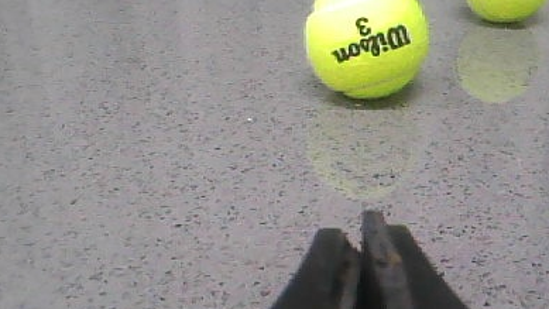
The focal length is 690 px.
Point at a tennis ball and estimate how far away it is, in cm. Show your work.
Location: (364, 30)
Edges: (312, 10), (420, 64)
Apparent size = √((420 − 312)² + (64 − 10)²) = 121 px
Physical size ≈ 6.6 cm
Depth = focal length × physical size ÷ apparent size = 690 × 6.6 ÷ 121 = 37.6 cm
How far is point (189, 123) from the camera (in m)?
0.362
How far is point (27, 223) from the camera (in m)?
0.275
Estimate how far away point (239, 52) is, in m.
0.463
